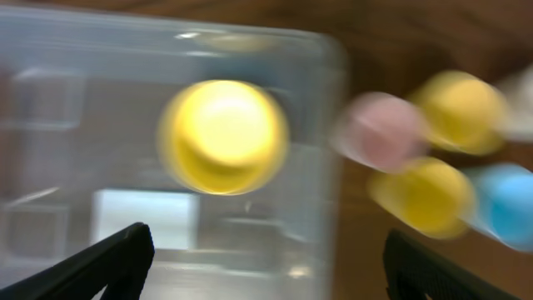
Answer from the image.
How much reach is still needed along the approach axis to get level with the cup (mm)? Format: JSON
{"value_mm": 205}

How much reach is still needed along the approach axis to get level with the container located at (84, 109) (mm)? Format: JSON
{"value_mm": 262}

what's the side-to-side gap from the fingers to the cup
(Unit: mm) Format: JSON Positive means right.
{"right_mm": -46}

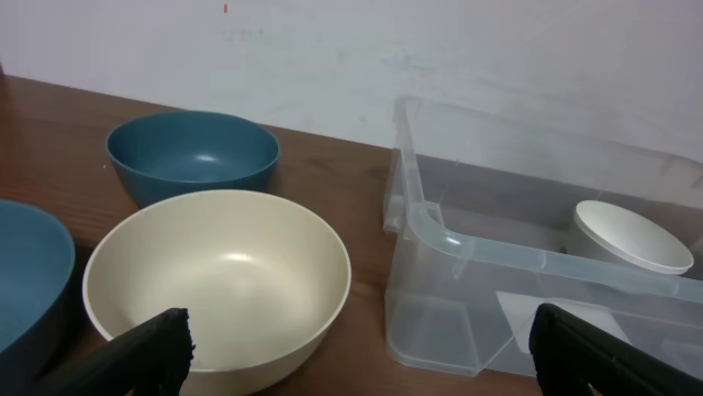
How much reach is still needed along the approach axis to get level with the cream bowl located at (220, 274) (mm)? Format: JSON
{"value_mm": 175}

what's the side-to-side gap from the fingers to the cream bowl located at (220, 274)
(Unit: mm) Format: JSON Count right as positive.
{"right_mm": -114}

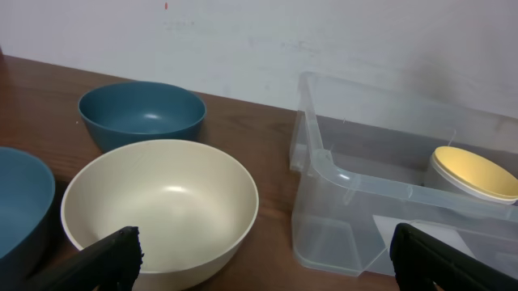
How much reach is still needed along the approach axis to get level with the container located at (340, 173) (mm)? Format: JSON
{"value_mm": 97}

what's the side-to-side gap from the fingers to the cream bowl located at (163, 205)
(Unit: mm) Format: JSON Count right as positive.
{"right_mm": -112}

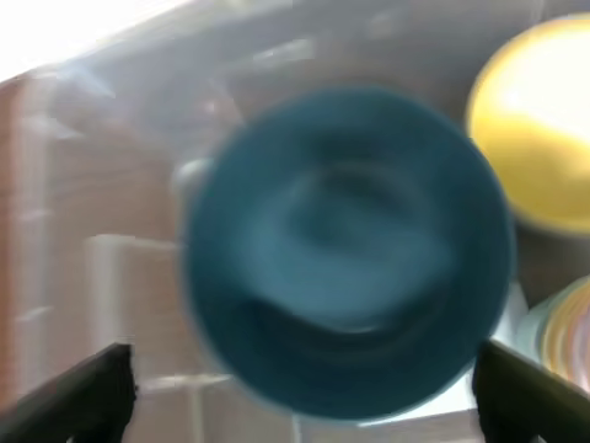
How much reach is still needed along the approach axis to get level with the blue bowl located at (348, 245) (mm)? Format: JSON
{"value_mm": 155}

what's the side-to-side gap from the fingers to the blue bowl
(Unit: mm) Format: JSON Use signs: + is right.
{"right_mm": 34}

